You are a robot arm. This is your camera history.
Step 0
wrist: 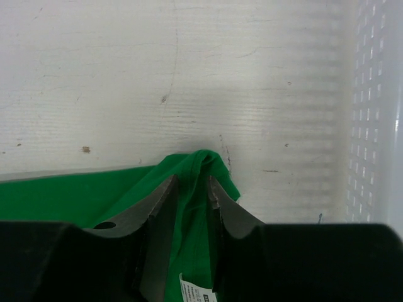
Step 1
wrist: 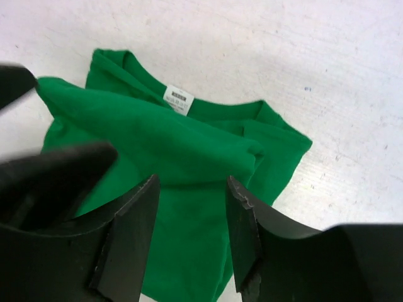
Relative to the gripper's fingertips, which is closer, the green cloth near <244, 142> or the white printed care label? The green cloth.
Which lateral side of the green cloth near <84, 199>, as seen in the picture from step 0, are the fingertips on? Right.
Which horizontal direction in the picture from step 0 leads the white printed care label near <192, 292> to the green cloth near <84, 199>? Left.
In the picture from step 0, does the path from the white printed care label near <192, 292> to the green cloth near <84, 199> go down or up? Up.
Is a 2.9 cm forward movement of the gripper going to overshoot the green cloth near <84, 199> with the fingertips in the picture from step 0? Yes.
